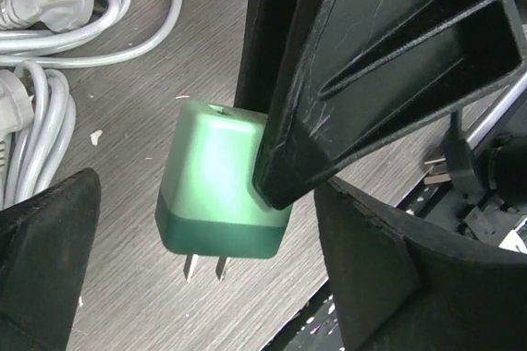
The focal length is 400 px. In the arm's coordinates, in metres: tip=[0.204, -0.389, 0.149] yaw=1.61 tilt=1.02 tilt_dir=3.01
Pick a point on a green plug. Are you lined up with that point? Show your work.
Green plug: at (216, 221)
Spot straight below the gripper: (205, 179)
Offset right in the picture: about -0.004 m
Offset up in the picture: about -0.013 m
Picture right, in the arm's axes = (cos(yaw), sin(yaw)) = (cos(1.61), sin(1.61)) = (-0.039, 0.999)
Picture up, in the arm's axes = (-sin(yaw), cos(yaw)) = (-0.999, -0.039)
Move = offset right * picture right + offset up * picture up = -0.004 * (-0.039, 0.999) + (-0.013) * (-0.999, -0.039) = (0.013, -0.003) m
New position = tip + move = (0.204, -0.389) + (0.013, -0.003) = (0.217, -0.392) m
Distance to move = sqrt(0.013^2 + (-0.003)^2) = 0.013 m
Lined up (within 0.02 m)? 0.013 < 0.02, so yes
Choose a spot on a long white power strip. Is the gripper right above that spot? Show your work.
Long white power strip: at (20, 113)
Spot straight below the gripper: (205, 179)
Offset right in the picture: about -0.081 m
Offset up in the picture: about 0.036 m
Picture right, in the arm's axes = (cos(yaw), sin(yaw)) = (cos(1.61), sin(1.61)) = (-0.039, 0.999)
Picture up, in the arm's axes = (-sin(yaw), cos(yaw)) = (-0.999, -0.039)
Move = offset right * picture right + offset up * picture up = -0.081 * (-0.039, 0.999) + 0.036 * (-0.999, -0.039) = (-0.033, -0.082) m
New position = tip + move = (0.204, -0.389) + (-0.033, -0.082) = (0.171, -0.471) m
Distance to move = sqrt((-0.033)^2 + (-0.082)^2) = 0.088 m
Lined up (within 0.02 m)? 0.088 >= 0.02, so no
